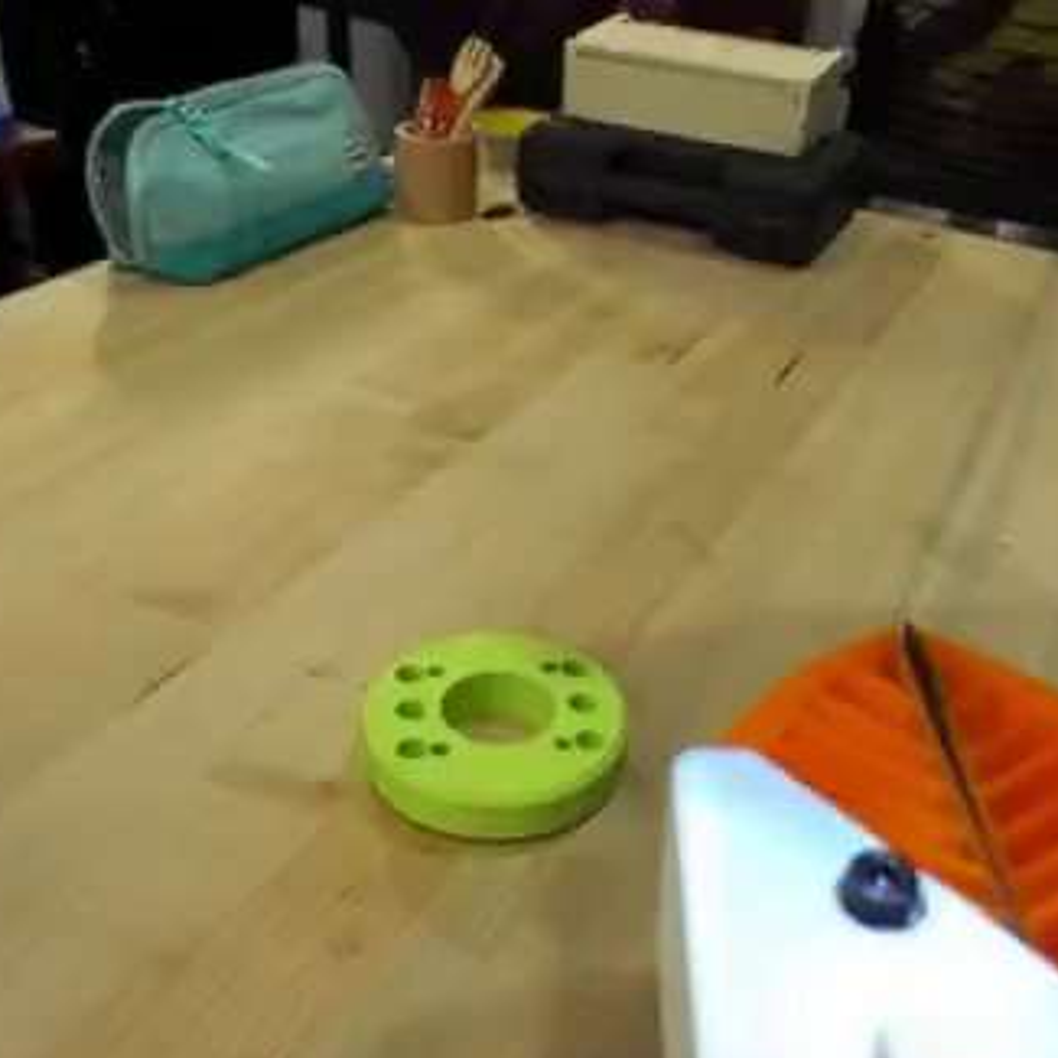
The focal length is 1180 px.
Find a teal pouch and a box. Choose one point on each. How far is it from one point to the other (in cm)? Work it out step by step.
Teal pouch: pixel (242, 164), depth ~ 75.8 cm
Box: pixel (711, 83), depth ~ 85.3 cm
Difference across the image ~ 32.1 cm
Depth difference = 85.3 - 75.8 = 9.5 cm
Distance = sqrt(difference across the image**2 + depth difference**2) = sqrt(32.1**2 + 9.5**2) = 33.5 cm
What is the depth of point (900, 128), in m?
1.793
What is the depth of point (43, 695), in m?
0.416
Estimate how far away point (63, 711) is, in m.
0.409
